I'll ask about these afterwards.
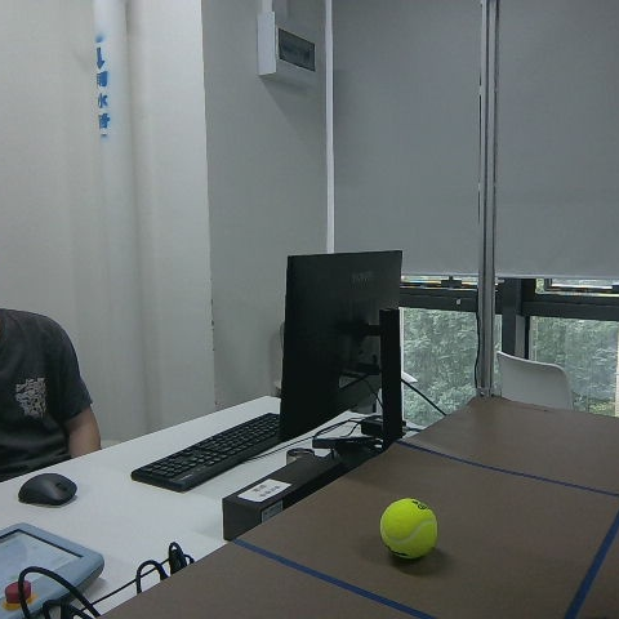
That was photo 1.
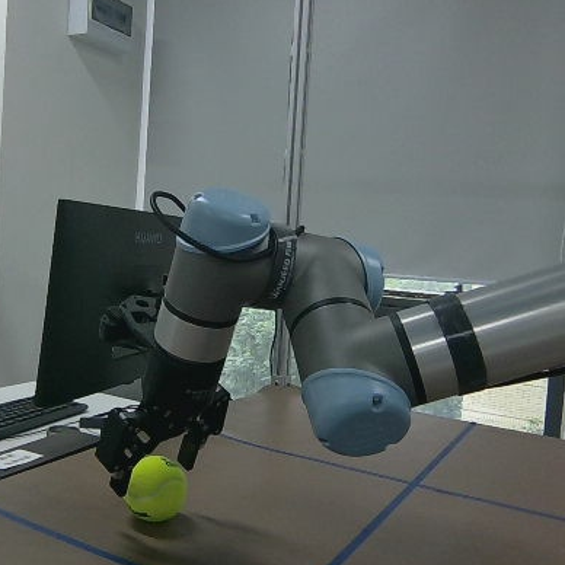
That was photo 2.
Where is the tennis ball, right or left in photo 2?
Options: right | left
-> left
